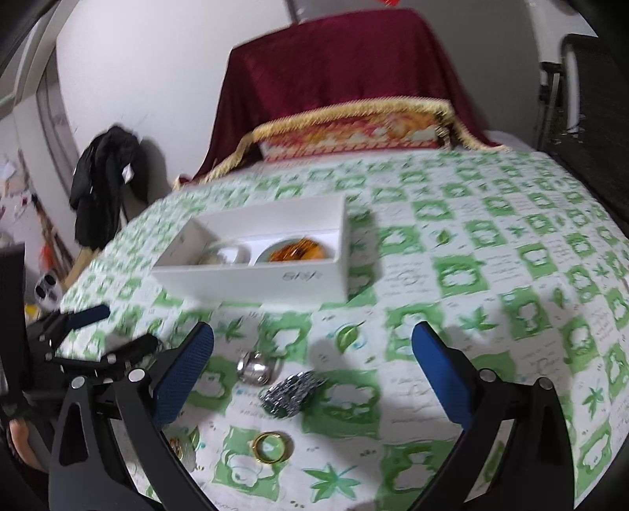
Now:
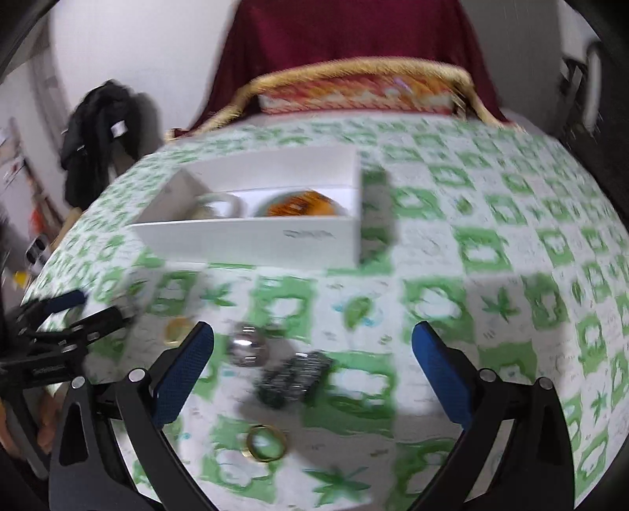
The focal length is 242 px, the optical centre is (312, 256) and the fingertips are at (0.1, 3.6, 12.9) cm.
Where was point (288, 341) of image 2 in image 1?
[289, 364]
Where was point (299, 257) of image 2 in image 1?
[297, 295]
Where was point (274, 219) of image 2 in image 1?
[275, 264]
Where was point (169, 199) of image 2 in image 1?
[182, 247]
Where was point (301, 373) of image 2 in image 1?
[300, 389]
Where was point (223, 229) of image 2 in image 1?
[232, 274]
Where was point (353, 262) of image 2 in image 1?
[342, 297]
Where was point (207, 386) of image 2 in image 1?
[221, 403]
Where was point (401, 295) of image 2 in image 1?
[384, 321]
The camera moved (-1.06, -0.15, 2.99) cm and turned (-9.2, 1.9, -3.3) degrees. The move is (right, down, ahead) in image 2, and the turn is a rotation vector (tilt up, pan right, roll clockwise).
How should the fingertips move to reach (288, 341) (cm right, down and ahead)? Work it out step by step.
Same point in image 1: (289, 364)
Lens distortion: too large to triangulate
Estimated depth ≈ 13.0 cm
Right of the camera ≈ -1.3 cm
Down from the camera ≈ 4.8 cm
From the fingertips = (right, down, depth) - fingertips = (-1.3, 4.8, 13.0) - (0.1, 3.6, 12.9) = (-1.4, 1.2, 0.1) cm
Between the fingers? maybe
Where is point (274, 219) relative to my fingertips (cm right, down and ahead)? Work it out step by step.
Same point in image 1: (275, 264)
Lens distortion: small
With the camera's turn undone = (275, 264) rotated by (9.2, -1.9, 3.3) degrees = (267, 223)
Shift in x = 267 - 274 = -7 px, too small to triangulate
Estimated depth ≈ 13.3 cm
Right of the camera = (x - centre x) · depth / focal length = (274 - 312) · 13.3 / 242 = -2.1 cm
Down from the camera = (y - centre y) · depth / focal length = (219 - 256) · 13.3 / 242 = -2.0 cm
From the fingertips = (right, down, depth) - fingertips = (-2.1, -2.0, 13.3) - (0.1, 3.6, 12.9) = (-2.2, -5.6, 0.4) cm
Between the fingers? no
